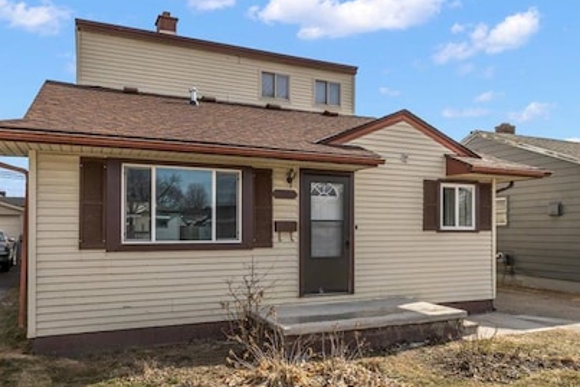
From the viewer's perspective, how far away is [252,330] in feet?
22.8

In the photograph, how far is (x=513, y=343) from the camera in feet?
22.4

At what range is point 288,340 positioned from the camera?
20.6 ft

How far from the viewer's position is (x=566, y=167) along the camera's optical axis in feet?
44.1

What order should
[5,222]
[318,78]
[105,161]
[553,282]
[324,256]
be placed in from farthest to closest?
[5,222], [318,78], [553,282], [324,256], [105,161]

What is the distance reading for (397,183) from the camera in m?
8.99

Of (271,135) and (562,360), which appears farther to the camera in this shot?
(271,135)

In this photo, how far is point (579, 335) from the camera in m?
7.49

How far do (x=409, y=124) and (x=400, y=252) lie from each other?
235 cm

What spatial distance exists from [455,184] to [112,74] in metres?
9.82

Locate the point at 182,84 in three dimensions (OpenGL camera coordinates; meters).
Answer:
(-3.03, 3.09, -15.03)

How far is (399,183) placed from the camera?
29.6 ft

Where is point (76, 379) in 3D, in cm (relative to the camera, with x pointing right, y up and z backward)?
(-234, -207, -575)

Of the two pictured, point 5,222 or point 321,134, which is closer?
point 321,134

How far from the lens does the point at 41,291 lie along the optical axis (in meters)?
6.87

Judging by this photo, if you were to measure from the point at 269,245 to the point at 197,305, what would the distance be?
1.41 m

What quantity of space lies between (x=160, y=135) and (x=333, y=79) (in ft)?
35.0

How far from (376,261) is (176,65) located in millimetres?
9246

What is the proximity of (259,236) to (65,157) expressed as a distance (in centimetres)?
285

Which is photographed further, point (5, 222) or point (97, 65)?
point (5, 222)

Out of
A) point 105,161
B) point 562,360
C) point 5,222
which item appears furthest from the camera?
point 5,222

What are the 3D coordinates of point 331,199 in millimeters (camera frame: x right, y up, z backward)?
(723, -105, -8553)

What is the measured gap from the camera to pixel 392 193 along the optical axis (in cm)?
893
